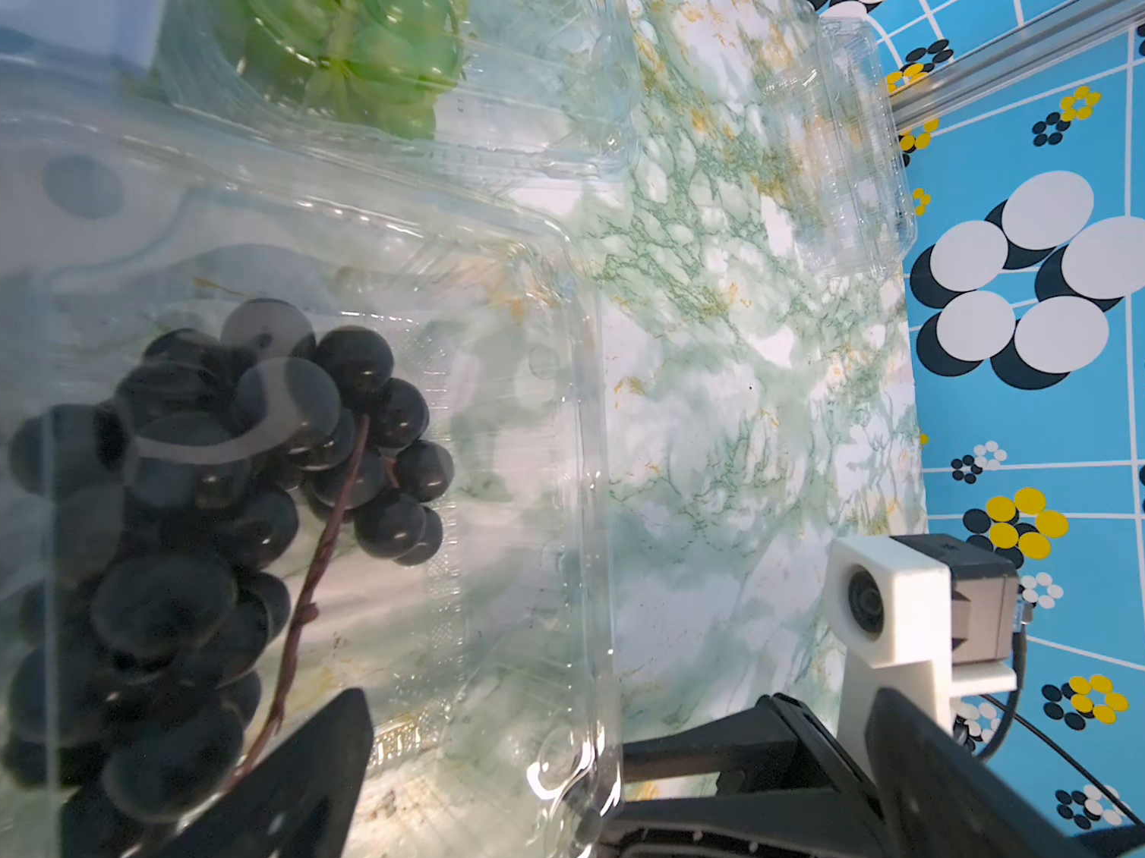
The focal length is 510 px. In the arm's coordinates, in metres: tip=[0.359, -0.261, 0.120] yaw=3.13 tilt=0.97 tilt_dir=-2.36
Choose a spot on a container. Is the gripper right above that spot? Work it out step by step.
Container: at (485, 89)
Spot straight below the gripper: (381, 631)
Gap right in the picture ≈ 0.027 m
Gap up in the picture ≈ 0.198 m
Picture right, in the arm's axes = (cos(yaw), sin(yaw)) = (cos(3.13), sin(3.13)) = (-1.000, 0.012)
Picture up, in the arm's axes = (-sin(yaw), cos(yaw)) = (-0.012, -1.000)
Move = gap right · picture right + gap up · picture up = 0.027 · (-1.000, 0.012) + 0.198 · (-0.012, -1.000) = (-0.029, -0.198) m
Target = tip + move = (0.359, -0.261) + (-0.029, -0.198) = (0.330, -0.459) m
Distance to move = √((-0.029)² + (-0.198)²) = 0.200 m
Lined up (within 0.02 m)? 0.200 ≥ 0.02, so no
